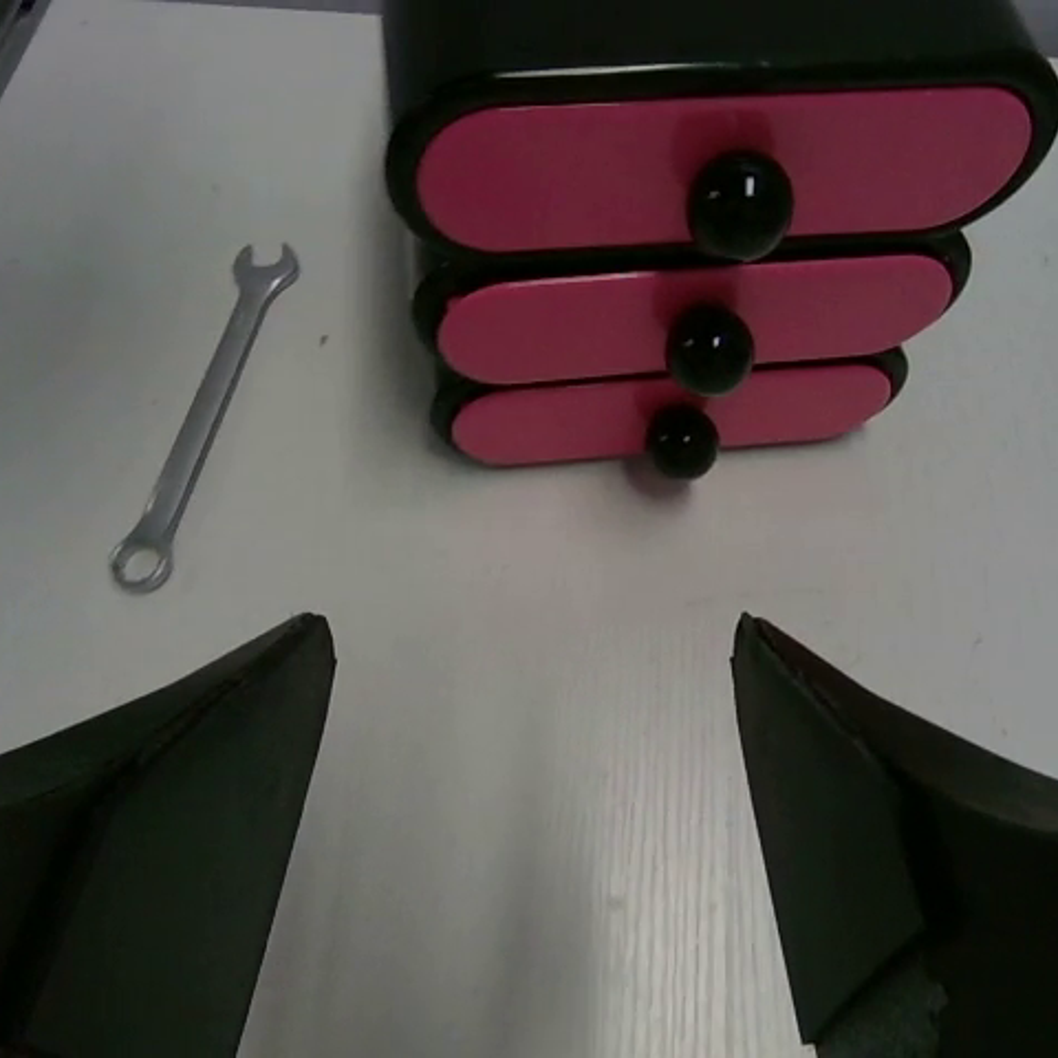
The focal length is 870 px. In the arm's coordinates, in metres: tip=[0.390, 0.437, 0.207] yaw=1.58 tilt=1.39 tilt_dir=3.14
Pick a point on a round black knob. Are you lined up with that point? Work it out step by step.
Round black knob: at (739, 197)
Going straight down, the gripper lands at: (513, 834)
Gap right in the image ≈ 0.054 m
Gap up in the image ≈ 0.140 m
Image right, in the arm's axes = (cos(yaw), sin(yaw)) = (cos(1.58), sin(1.58)) = (-0.009, 1.000)
Image up, in the arm's axes = (-sin(yaw), cos(yaw)) = (-1.000, -0.009)
Move = gap right · image right + gap up · image up = 0.054 · (-0.009, 1.000) + 0.140 · (-1.000, -0.009) = (-0.140, 0.053) m
Target = tip + move = (0.390, 0.437) + (-0.140, 0.053) = (0.250, 0.490) m
Distance to move = √((-0.140)² + 0.053²) = 0.150 m
Lined up (within 0.02 m)? 0.150 ≥ 0.02, so no
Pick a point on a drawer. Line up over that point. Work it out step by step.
Drawer: at (519, 329)
Going straight down, the gripper lands at: (513, 834)
Gap right in the image ≈ -0.006 m
Gap up in the image ≈ 0.144 m
Image right, in the arm's axes = (cos(yaw), sin(yaw)) = (cos(1.58), sin(1.58)) = (-0.009, 1.000)
Image up, in the arm's axes = (-sin(yaw), cos(yaw)) = (-1.000, -0.009)
Move = gap right · image right + gap up · image up = -0.006 · (-0.009, 1.000) + 0.144 · (-1.000, -0.009) = (-0.144, -0.007) m
Target = tip + move = (0.390, 0.437) + (-0.144, -0.007) = (0.246, 0.430) m
Distance to move = √((-0.144)² + (-0.007)²) = 0.144 m
Lined up to begin with (within 0.02 m)? 0.144 ≥ 0.02, so no
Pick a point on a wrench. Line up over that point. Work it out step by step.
Wrench: at (142, 560)
Going straight down, the gripper lands at: (513, 834)
Gap right in the image ≈ -0.155 m
Gap up in the image ≈ 0.103 m
Image right, in the arm's axes = (cos(yaw), sin(yaw)) = (cos(1.58), sin(1.58)) = (-0.009, 1.000)
Image up, in the arm's axes = (-sin(yaw), cos(yaw)) = (-1.000, -0.009)
Move = gap right · image right + gap up · image up = -0.155 · (-0.009, 1.000) + 0.103 · (-1.000, -0.009) = (-0.102, -0.156) m
Target = tip + move = (0.390, 0.437) + (-0.102, -0.156) = (0.288, 0.281) m
Distance to move = √((-0.102)² + (-0.156)²) = 0.186 m
Lined up to begin with (within 0.02 m)? 0.186 ≥ 0.02, so no
